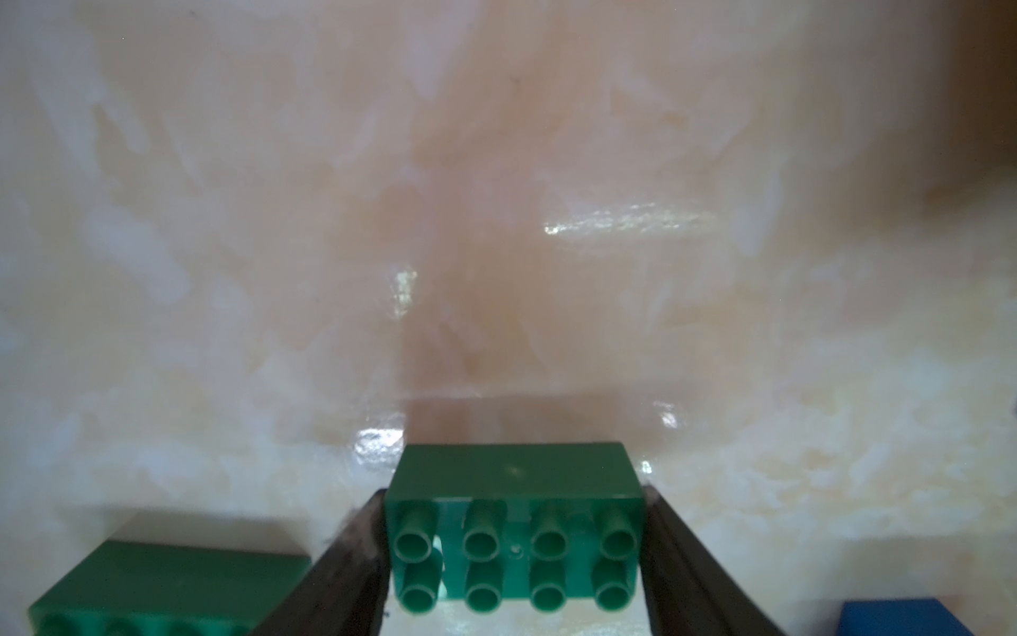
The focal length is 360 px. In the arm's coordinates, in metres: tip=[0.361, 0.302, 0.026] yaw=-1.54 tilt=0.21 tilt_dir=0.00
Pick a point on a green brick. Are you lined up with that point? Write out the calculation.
Green brick: at (515, 484)
Where the gripper would land: (510, 513)
Gap right in the image ≈ 0.000 m
Gap up in the image ≈ 0.012 m
Image right, in the arm's axes = (cos(yaw), sin(yaw)) = (cos(-1.54), sin(-1.54)) = (0.031, -1.000)
Image up, in the arm's axes = (-sin(yaw), cos(yaw)) = (1.000, 0.031)
Move = gap right * image right + gap up * image up = 0.000 * (0.031, -1.000) + 0.012 * (1.000, 0.031) = (0.012, 0.000) m
Goal = tip + move = (0.361, 0.302) + (0.012, 0.000) = (0.373, 0.302) m
Length of the move = sqrt(0.012^2 + 0.000^2) = 0.012 m
Lined up (within 0.02 m)? 0.012 < 0.02, so yes
